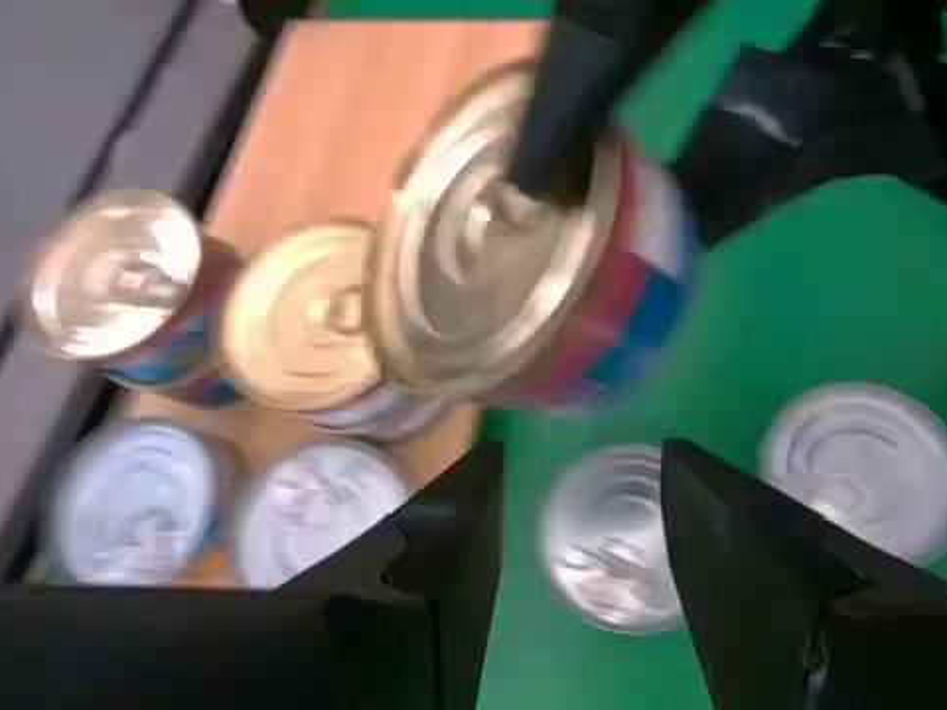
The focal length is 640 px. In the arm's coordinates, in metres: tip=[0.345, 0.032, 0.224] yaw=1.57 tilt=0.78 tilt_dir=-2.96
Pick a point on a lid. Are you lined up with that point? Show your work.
Lid: at (482, 219)
Spot straight below the gripper: (626, 577)
Gap right in the picture ≈ -0.022 m
Gap up in the picture ≈ 0.064 m
Picture right, in the arm's axes = (cos(yaw), sin(yaw)) = (cos(1.57), sin(1.57)) = (0.001, 1.000)
Picture up, in the arm's axes = (-sin(yaw), cos(yaw)) = (-1.000, 0.001)
Move = gap right × picture right + gap up × picture up = -0.022 × (0.001, 1.000) + 0.064 × (-1.000, 0.001) = (-0.064, -0.022) m
Goal = tip + move = (0.345, 0.032) + (-0.064, -0.022) = (0.281, 0.010) m
Distance to move = √((-0.064)² + (-0.022)²) = 0.068 m
Lined up (within 0.02 m)? 0.068 ≥ 0.02, so no
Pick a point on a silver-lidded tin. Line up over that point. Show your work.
Silver-lidded tin: at (616, 537)
Spot straight below the gripper: (626, 577)
Gap right in the picture ≈ -0.003 m
Gap up in the picture ≈ 0.018 m
Picture right, in the arm's axes = (cos(yaw), sin(yaw)) = (cos(1.57), sin(1.57)) = (0.001, 1.000)
Picture up, in the arm's axes = (-sin(yaw), cos(yaw)) = (-1.000, 0.001)
Move = gap right × picture right + gap up × picture up = -0.003 × (0.001, 1.000) + 0.018 × (-1.000, 0.001) = (-0.018, -0.003) m
Goal = tip + move = (0.345, 0.032) + (-0.018, -0.003) = (0.327, 0.029) m
Distance to move = √((-0.018)² + (-0.003)²) = 0.018 m
Lined up before moving (within 0.02 m)? 0.018 < 0.02, so yes
